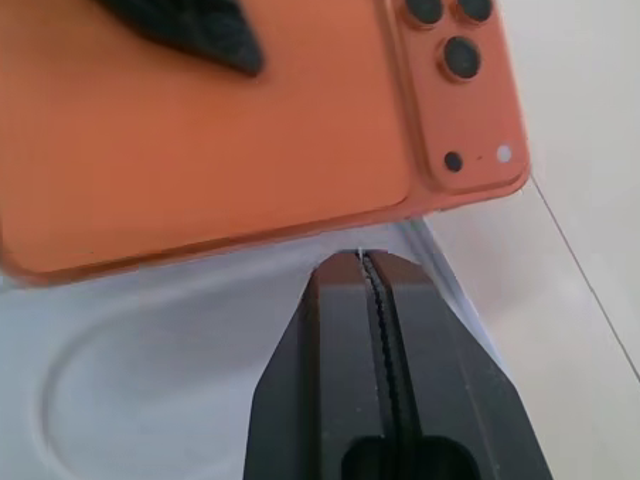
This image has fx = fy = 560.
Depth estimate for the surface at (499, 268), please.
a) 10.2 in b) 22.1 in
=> a)
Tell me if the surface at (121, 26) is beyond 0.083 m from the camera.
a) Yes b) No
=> a)
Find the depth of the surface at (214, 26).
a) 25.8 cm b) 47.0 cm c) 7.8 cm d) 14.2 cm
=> d)
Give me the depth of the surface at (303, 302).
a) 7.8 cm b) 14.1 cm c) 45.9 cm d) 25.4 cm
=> a)
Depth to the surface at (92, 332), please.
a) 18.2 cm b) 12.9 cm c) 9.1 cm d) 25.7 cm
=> a)
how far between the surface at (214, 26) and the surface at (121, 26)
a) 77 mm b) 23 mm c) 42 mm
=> b)
